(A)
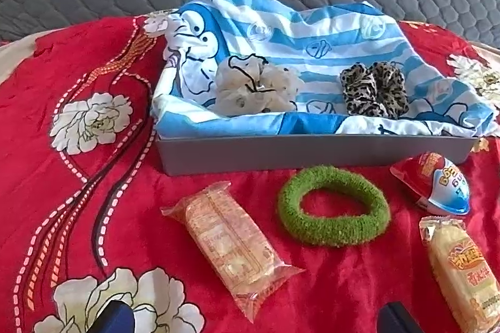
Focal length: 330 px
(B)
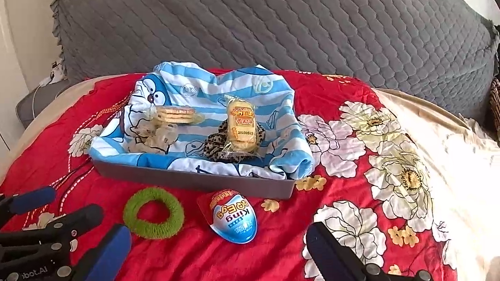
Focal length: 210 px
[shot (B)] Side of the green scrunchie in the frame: left.
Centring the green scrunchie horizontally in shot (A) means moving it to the left.
